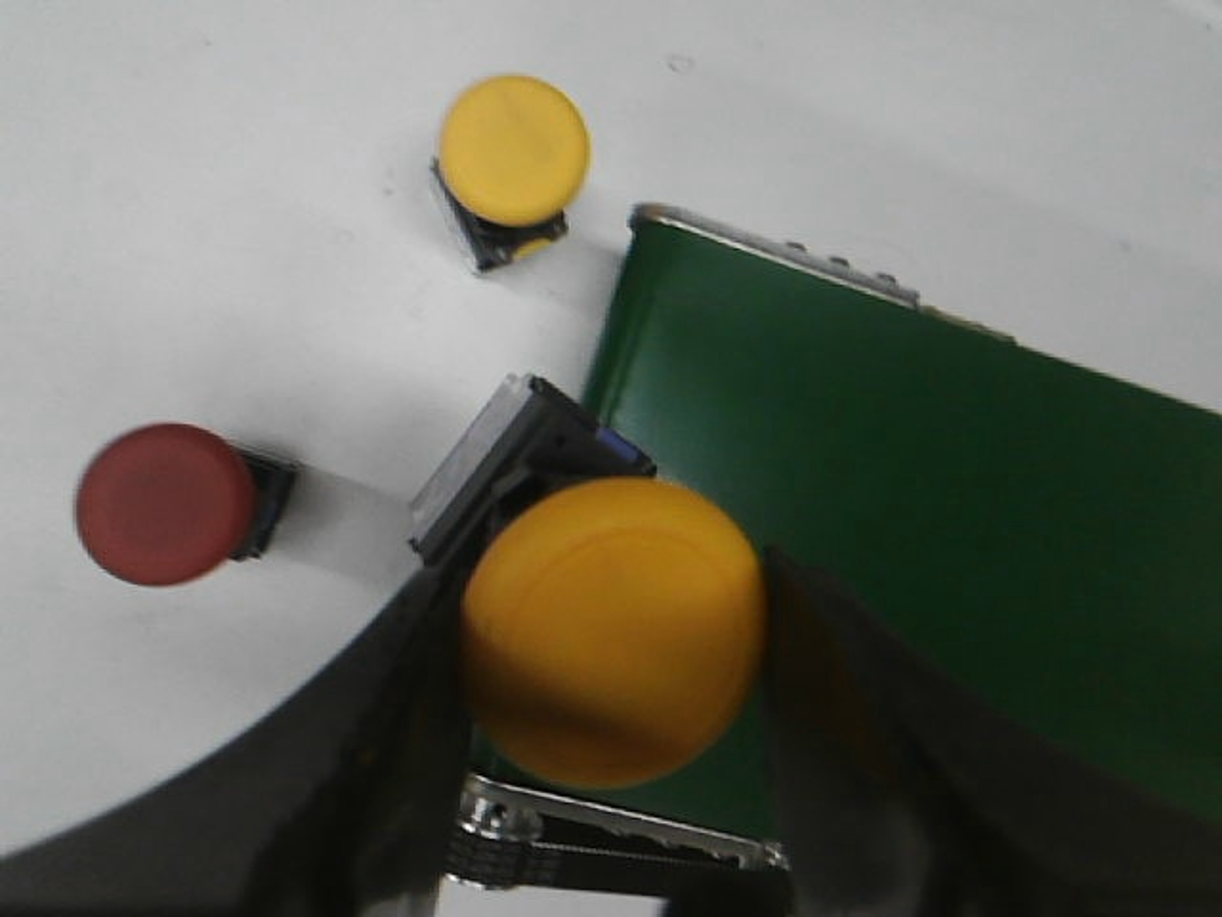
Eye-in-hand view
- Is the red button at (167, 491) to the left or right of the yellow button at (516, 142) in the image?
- left
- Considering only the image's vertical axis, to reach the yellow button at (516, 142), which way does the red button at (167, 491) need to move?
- up
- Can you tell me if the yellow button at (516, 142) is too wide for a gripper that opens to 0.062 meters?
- no
